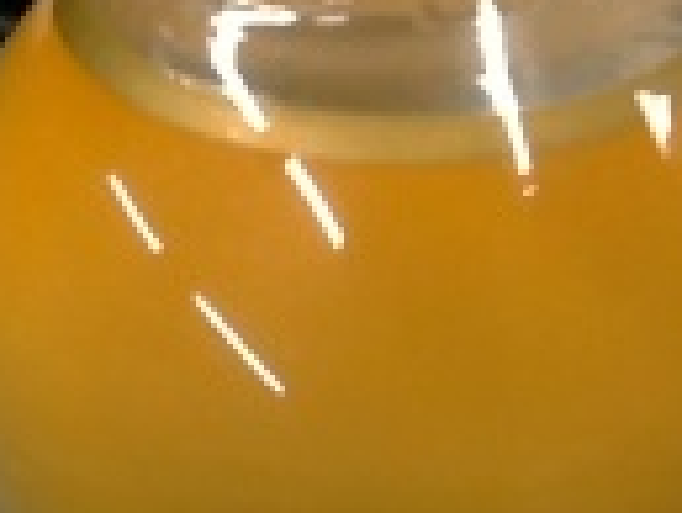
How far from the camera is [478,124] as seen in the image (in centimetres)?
5.7

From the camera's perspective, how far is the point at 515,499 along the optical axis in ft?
0.184

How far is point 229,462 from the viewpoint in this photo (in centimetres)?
5.6

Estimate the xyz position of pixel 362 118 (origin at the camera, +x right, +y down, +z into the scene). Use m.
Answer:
(0.001, -0.007, 0.057)

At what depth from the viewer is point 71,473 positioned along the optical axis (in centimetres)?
6.0

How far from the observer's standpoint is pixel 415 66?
58 mm

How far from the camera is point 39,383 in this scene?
6.0 cm

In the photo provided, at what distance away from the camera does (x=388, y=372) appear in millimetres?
55

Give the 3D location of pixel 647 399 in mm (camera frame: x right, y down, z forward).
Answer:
(15, 7, 58)

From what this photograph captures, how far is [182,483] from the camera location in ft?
0.186

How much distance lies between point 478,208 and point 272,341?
1.2cm

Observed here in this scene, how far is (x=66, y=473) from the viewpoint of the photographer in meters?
0.060

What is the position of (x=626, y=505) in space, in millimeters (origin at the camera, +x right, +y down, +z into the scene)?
(14, 12, 58)

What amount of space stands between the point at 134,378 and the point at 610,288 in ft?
0.079
